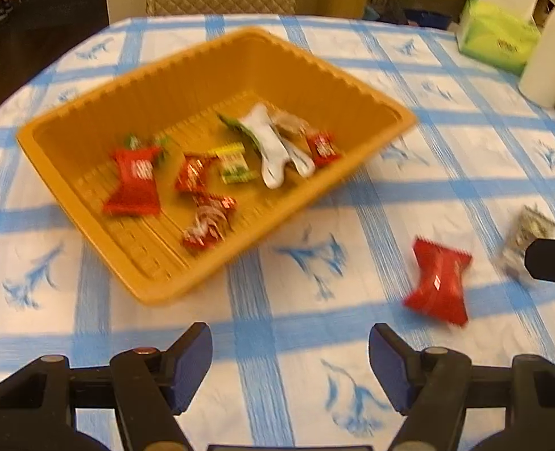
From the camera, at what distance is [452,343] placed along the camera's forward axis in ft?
0.929

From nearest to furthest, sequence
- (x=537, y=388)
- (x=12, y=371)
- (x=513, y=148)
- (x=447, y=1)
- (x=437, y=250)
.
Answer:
(x=537, y=388) < (x=12, y=371) < (x=437, y=250) < (x=513, y=148) < (x=447, y=1)

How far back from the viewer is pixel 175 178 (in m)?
0.360

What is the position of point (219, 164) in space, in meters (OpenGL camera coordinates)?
(-0.052, 0.055, -0.373)

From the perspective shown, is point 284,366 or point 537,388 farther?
point 284,366

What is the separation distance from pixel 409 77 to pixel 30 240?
18.74 inches

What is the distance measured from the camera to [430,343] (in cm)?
28.3

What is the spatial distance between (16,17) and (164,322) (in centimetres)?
291.0

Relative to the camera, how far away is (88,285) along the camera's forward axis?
0.288m

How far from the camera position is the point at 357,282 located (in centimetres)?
31.1

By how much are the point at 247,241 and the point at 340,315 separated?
9.6cm

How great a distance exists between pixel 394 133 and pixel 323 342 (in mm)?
171

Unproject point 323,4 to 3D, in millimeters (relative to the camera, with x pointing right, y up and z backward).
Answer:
(148, 733, -1269)

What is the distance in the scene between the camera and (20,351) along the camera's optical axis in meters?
0.249

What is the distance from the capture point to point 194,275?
22.6 cm

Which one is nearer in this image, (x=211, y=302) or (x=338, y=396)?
(x=338, y=396)

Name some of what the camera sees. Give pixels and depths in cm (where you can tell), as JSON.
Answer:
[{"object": "white packet", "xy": [270, 144], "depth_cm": 36.1}, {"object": "silvery brown snack", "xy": [526, 232]}, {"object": "green tissue box", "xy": [498, 36], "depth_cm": 54.5}, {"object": "orange tray", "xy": [86, 136], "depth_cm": 33.7}, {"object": "red packet", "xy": [134, 184], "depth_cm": 32.1}, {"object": "loose red snack", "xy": [438, 281], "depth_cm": 28.2}]

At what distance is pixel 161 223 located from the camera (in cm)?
32.7
